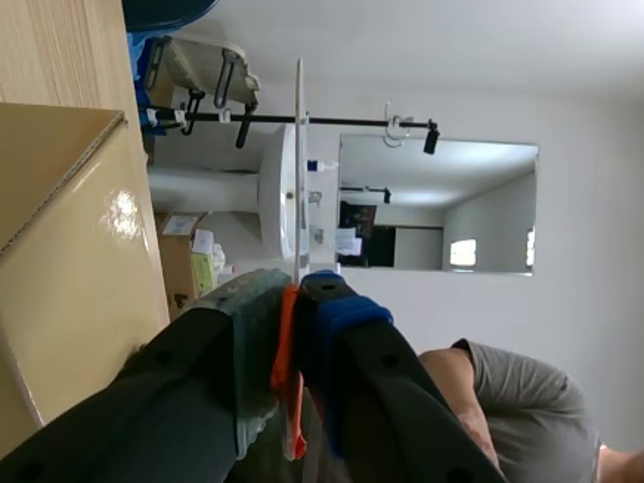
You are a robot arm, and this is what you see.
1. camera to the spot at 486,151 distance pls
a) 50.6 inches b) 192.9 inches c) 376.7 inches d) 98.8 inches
d)
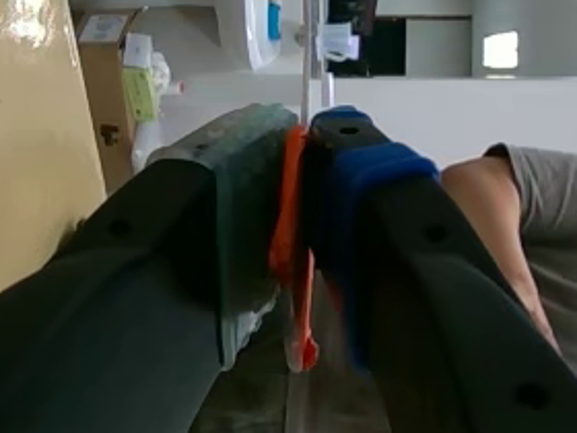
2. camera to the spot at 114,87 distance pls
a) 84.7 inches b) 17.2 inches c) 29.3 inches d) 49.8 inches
a)
